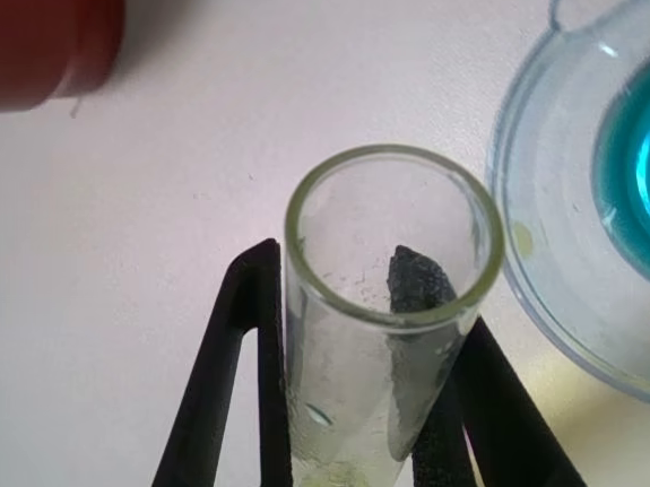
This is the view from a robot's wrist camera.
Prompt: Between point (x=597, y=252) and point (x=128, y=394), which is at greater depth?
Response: Point (x=128, y=394).

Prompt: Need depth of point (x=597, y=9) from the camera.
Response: Around 149 millimetres.

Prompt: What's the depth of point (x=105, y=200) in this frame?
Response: Around 300 millimetres.

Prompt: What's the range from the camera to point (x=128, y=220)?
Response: Around 295 millimetres.

